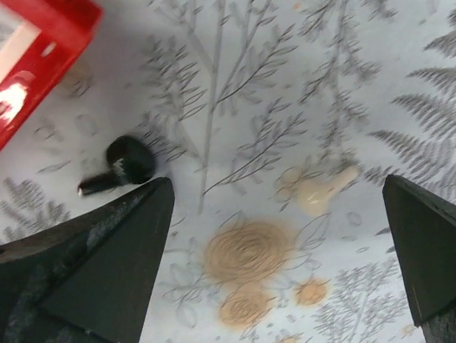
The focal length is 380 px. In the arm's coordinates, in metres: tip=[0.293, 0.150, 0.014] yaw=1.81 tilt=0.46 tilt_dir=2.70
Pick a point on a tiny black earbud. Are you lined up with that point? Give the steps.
Tiny black earbud: pixel (131, 160)
Going straight down, the gripper lands at: (267, 165)
Error right in the picture ≈ -0.053 m
Error up in the picture ≈ 0.016 m
Picture right, in the arm's axes = (cos(yaw), sin(yaw)) = (cos(1.81), sin(1.81)) = (-0.237, 0.972)
Picture up, in the arm's axes = (-sin(yaw), cos(yaw)) = (-0.972, -0.237)
Move = error right × picture right + error up × picture up = -0.053 × (-0.237, 0.972) + 0.016 × (-0.972, -0.237) = (-0.003, -0.055) m
New position = tip + move = (0.293, 0.150) + (-0.003, -0.055) = (0.290, 0.095) m
Length of the move = √((-0.003)² + (-0.055)²) = 0.055 m
Lined up (within 0.02 m)? 0.055 ≥ 0.02, so no
